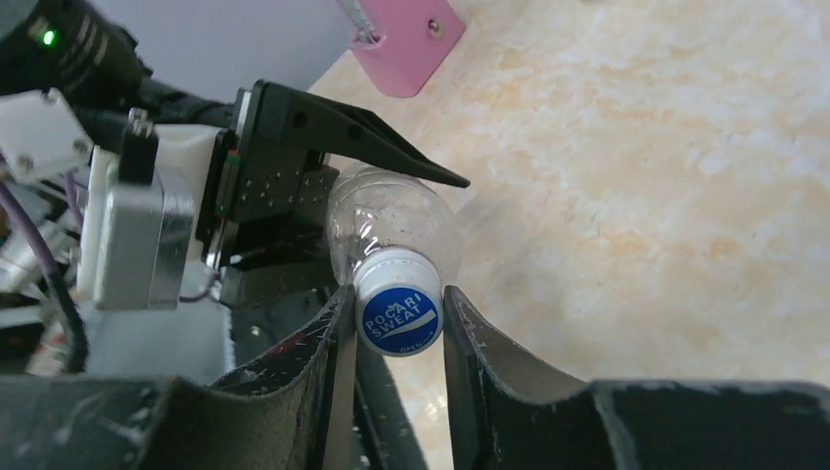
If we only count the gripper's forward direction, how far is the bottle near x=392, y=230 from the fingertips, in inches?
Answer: Approximately 1.4 in.
